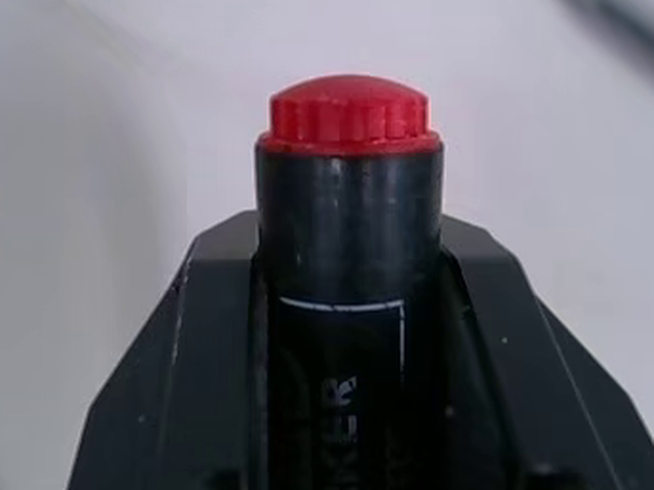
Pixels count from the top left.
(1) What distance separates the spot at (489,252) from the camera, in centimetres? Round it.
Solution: 8
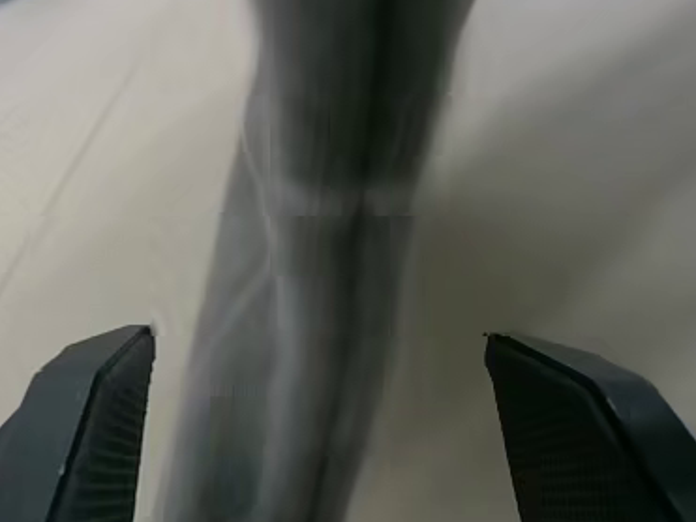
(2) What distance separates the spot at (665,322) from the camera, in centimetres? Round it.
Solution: 16
